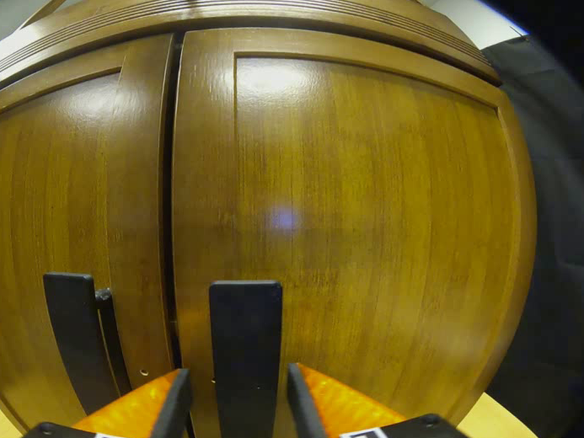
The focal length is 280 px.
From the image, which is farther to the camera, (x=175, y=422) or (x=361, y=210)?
(x=361, y=210)

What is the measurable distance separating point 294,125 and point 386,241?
0.280ft

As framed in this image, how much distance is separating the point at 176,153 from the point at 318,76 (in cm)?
9.8

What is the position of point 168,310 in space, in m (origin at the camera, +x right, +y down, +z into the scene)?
(-0.067, 0.057, 0.128)

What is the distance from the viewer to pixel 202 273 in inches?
4.87

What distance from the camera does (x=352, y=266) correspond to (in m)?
0.14

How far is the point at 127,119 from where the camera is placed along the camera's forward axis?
126 millimetres

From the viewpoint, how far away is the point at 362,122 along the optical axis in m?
0.14

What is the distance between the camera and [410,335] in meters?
0.15

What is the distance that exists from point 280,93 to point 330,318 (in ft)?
0.47

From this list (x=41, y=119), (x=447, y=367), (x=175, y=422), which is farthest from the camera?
(x=447, y=367)

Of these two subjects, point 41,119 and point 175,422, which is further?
point 41,119

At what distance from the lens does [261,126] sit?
133mm

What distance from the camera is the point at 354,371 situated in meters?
0.14

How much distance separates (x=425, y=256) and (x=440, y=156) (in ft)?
0.24

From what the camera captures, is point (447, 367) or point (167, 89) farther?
point (447, 367)

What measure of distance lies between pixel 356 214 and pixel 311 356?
0.09 m

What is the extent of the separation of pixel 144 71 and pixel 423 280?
226 mm

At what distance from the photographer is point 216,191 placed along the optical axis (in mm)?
125

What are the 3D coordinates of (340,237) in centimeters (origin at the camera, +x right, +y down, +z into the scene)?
(2.5, 1.0, 13.9)

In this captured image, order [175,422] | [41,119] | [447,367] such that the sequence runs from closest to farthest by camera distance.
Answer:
[175,422], [41,119], [447,367]

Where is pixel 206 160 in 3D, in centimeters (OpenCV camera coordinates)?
(-4.0, -3.4, 12.5)

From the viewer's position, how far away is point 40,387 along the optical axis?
0.10 meters
